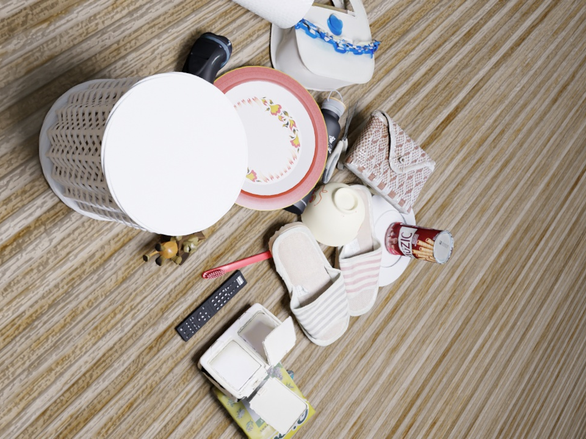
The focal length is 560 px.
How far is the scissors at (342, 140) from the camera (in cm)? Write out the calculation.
Opposite edges: (356, 102), (327, 183)
True size across the line of sight: about 15.3 cm
Size in the image = sqrt((356 - 327)^2 + (183 - 102)^2) = 86 px
Distance from the camera = focal length * true size / size in the image = 560 * 15.3 / 86 = 99.6 cm
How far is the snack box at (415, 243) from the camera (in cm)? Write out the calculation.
Opposite edges: (385, 235), (453, 249)
True size across the line of sight: about 14.2 cm
Size in the image = sqrt((453 - 385)^2 + (249 - 235)^2) = 69 px
Distance from the camera = focal length * true size / size in the image = 560 * 14.2 / 69 = 115.2 cm
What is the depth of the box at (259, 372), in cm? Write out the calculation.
Opposite edges: (225, 330), (307, 417)
True size across the line of sight: about 18.7 cm
Size in the image = sqrt((307 - 225)^2 + (417 - 330)^2) = 120 px
Distance from the camera = focal length * true size / size in the image = 560 * 18.7 / 120 = 87.3 cm
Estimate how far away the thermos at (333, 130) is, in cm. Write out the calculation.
Opposite edges: (339, 94), (296, 214)
True size across the line of sight: about 22.4 cm
Size in the image = sqrt((339 - 296)^2 + (214 - 94)^2) = 127 px
Distance from the camera = focal length * true size / size in the image = 560 * 22.4 / 127 = 98.8 cm
